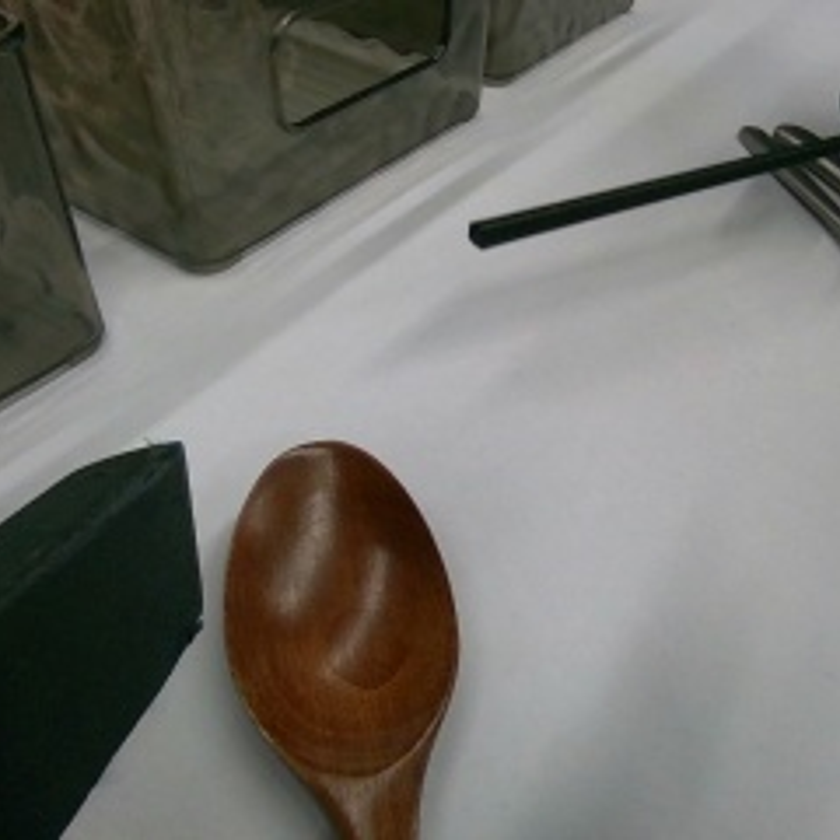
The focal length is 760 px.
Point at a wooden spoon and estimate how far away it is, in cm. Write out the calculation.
Position in the image: (341, 621)
Endpoints: (225, 640), (456, 640)
Size in pixels = 456 - 225 = 231 px
True size ≈ 4.1 cm
Depth = focal length × true size / size in pixels = 760 × 4.1 / 231 = 13.5 cm
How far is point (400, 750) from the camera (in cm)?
12.6
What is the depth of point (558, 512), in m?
0.178
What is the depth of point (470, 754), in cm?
13.9
